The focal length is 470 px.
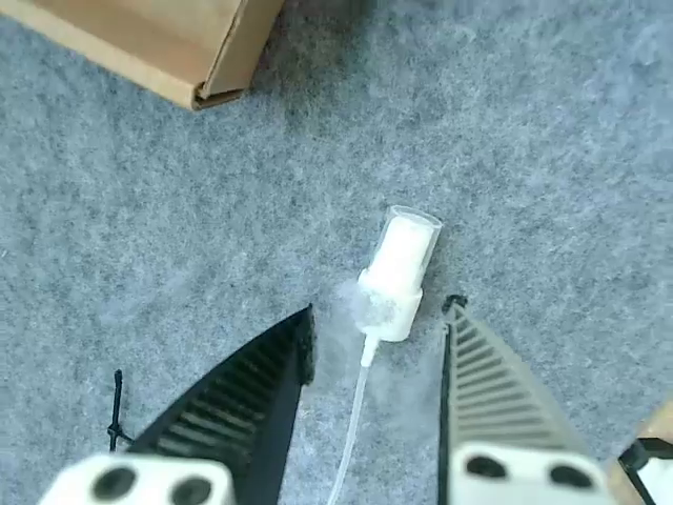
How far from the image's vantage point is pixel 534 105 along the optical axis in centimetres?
14.3

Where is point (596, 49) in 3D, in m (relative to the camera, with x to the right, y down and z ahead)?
(0.074, -0.058, 0.136)

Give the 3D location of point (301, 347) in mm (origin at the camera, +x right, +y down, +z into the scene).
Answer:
(-9, 24, 122)

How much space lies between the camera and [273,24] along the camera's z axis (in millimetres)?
142

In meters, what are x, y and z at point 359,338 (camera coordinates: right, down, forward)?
(0.009, 0.033, 0.181)

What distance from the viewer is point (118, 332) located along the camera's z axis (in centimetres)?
19.2

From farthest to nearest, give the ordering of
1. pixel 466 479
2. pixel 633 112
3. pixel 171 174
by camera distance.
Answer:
pixel 171 174 > pixel 633 112 > pixel 466 479

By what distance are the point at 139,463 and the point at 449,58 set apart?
0.13 m

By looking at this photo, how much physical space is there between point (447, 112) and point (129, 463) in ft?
0.41

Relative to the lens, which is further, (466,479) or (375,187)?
(375,187)

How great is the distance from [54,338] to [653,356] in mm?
232

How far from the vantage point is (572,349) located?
0.569 feet

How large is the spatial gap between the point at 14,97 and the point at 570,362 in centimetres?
21.6

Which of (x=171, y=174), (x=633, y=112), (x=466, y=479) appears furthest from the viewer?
(x=171, y=174)

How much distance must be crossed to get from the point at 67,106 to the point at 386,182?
0.357 ft

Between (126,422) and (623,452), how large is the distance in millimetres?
209

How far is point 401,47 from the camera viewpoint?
140 millimetres

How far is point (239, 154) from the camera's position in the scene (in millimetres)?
158

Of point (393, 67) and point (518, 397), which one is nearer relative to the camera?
point (518, 397)

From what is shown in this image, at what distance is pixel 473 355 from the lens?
0.356ft

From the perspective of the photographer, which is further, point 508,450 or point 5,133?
point 5,133

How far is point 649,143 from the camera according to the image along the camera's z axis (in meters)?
0.14

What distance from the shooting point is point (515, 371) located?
100mm
